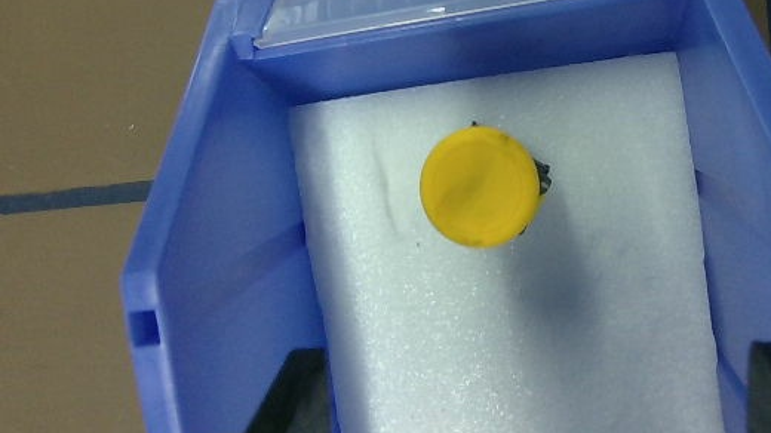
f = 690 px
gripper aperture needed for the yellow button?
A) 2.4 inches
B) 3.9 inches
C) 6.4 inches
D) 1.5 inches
D) 1.5 inches
